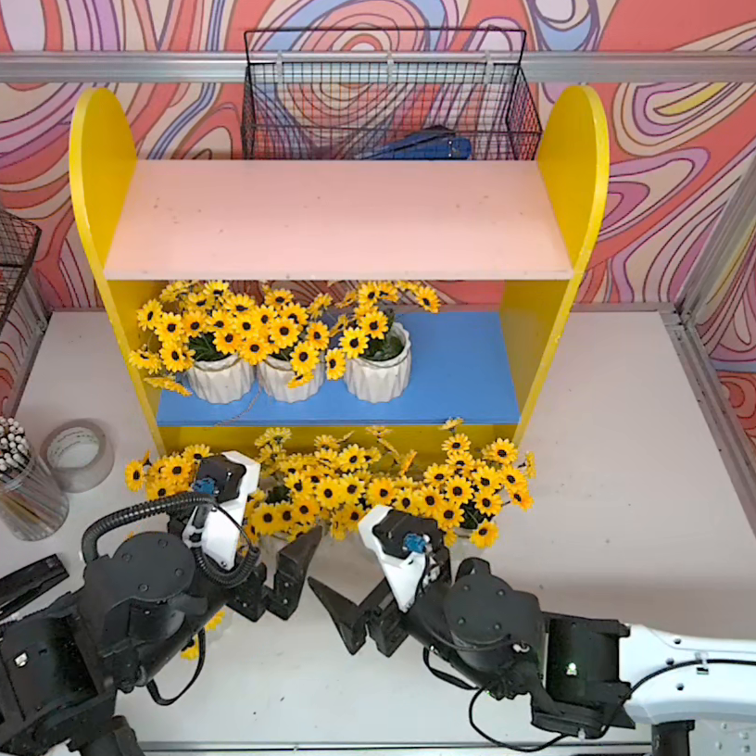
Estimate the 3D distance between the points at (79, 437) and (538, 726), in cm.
76.1
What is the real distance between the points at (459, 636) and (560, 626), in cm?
11.5
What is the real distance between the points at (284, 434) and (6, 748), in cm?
51.8
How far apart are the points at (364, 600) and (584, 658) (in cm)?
18.8
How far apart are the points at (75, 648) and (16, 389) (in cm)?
77.9
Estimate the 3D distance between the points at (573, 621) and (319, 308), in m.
0.48
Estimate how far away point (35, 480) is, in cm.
87.7
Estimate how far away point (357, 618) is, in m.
0.60
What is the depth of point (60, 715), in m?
0.46
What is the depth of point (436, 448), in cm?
85.9
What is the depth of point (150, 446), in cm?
94.0
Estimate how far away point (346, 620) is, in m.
0.61
